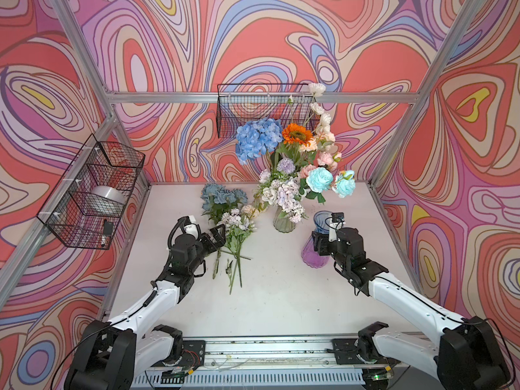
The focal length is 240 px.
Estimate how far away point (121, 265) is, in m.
0.976
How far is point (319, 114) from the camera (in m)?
0.782
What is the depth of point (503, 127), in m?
0.630
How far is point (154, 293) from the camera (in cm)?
55.0
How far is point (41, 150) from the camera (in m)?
0.646
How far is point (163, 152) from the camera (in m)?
1.139
